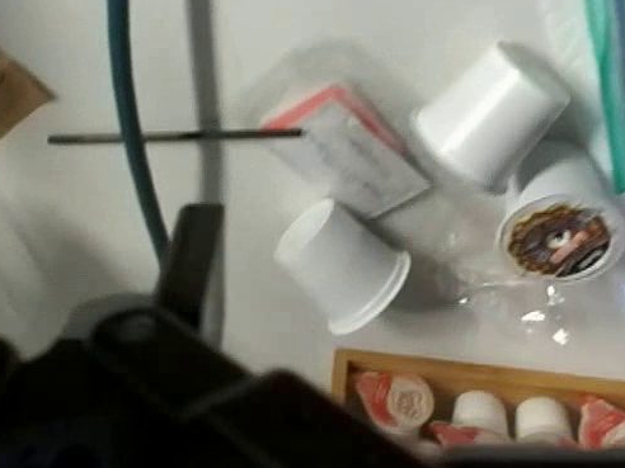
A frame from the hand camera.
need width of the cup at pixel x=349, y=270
approx. 0.04 m
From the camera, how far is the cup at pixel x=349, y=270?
approx. 0.41 m
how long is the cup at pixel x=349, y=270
approx. 0.06 m
